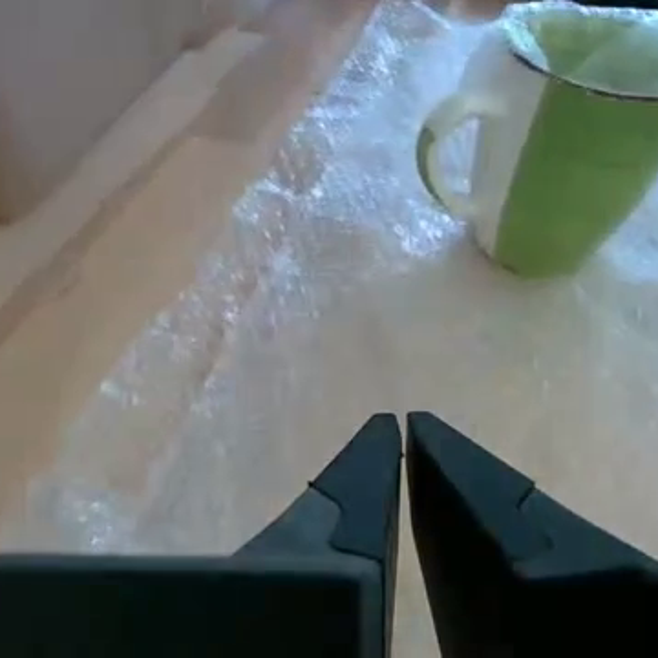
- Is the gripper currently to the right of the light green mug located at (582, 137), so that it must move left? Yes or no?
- No
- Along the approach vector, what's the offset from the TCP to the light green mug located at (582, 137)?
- 157mm
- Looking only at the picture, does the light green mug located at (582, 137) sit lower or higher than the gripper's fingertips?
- Higher
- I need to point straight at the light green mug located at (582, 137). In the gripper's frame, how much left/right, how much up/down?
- Right by 92mm, up by 50mm
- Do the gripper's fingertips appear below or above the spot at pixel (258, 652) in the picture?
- Above
